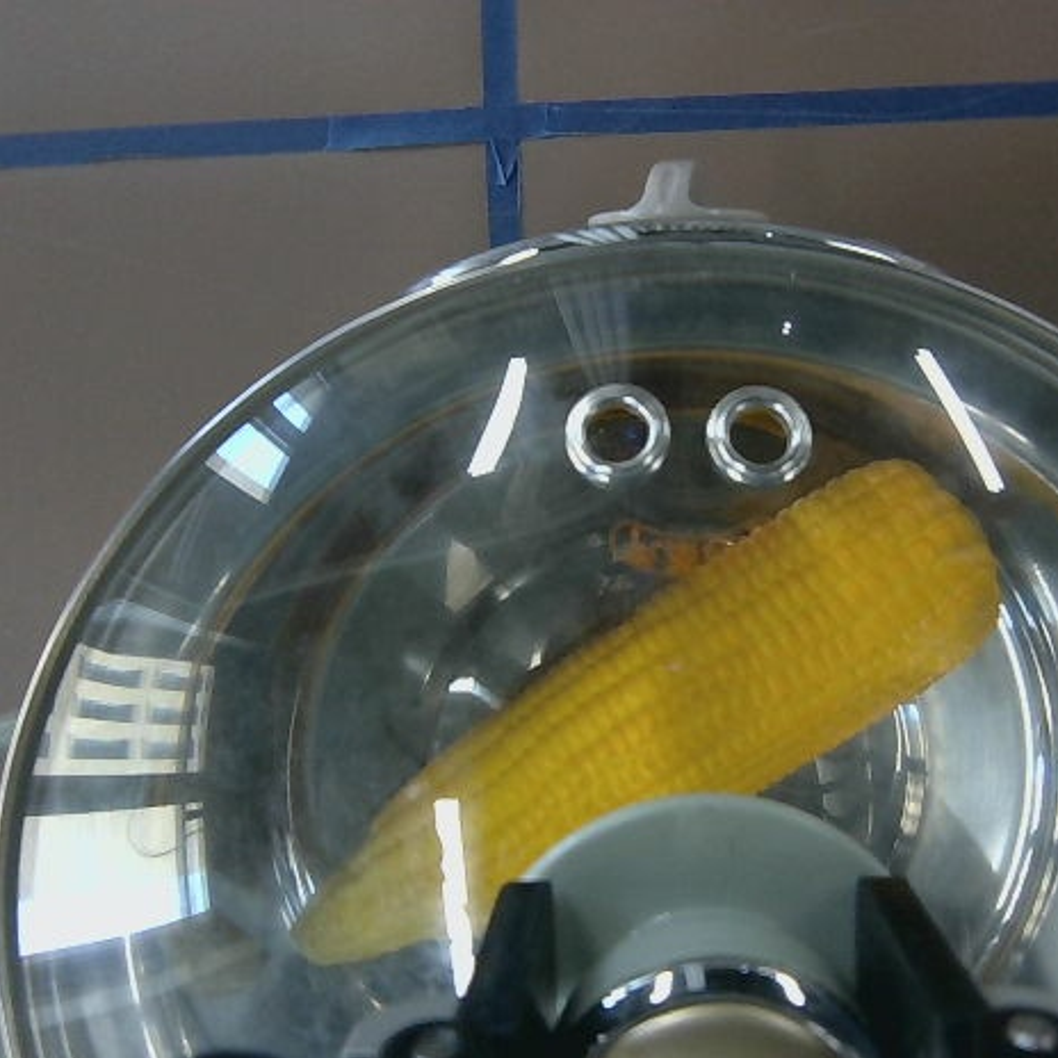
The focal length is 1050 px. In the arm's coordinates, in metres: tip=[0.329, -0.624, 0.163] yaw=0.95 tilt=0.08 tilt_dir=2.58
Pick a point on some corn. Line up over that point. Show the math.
Corn: pixel (853, 598)
Where the gripper would land: (703, 936)
Error right in the picture ≈ 0.036 m
Error up in the picture ≈ 0.047 m
Picture right, in the arm's axes = (cos(yaw), sin(yaw)) = (cos(0.95), sin(0.95)) = (0.582, 0.813)
Picture up, in the arm's axes = (-sin(yaw), cos(yaw)) = (-0.813, 0.582)
Move = error right * picture right + error up * picture up = 0.036 * (0.582, 0.813) + 0.047 * (-0.813, 0.582) = (-0.017, 0.057) m
Target = tip + move = (0.329, -0.624) + (-0.017, 0.057) = (0.312, -0.567) m
Length of the move = sqrt((-0.017)^2 + 0.057^2) = 0.059 m
Lined up to begin with (within 0.02 m)? 0.059 >= 0.02, so no
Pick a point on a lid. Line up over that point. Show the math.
Lid: pixel (518, 454)
Where the gripper would land: (703, 936)
Error right in the picture ≈ -0.034 m
Error up in the picture ≈ 0.079 m
Picture right, in the arm's axes = (cos(yaw), sin(yaw)) = (cos(0.95), sin(0.95)) = (0.582, 0.813)
Picture up, in the arm's axes = (-sin(yaw), cos(yaw)) = (-0.813, 0.582)
Move = error right * picture right + error up * picture up = -0.034 * (0.582, 0.813) + 0.079 * (-0.813, 0.582) = (-0.084, 0.018) m
Target = tip + move = (0.329, -0.624) + (-0.084, 0.018) = (0.245, -0.606) m
Length of the move = sqrt((-0.084)^2 + 0.018^2) = 0.086 m
Lined up to begin with (within 0.02 m)? 0.086 >= 0.02, so no
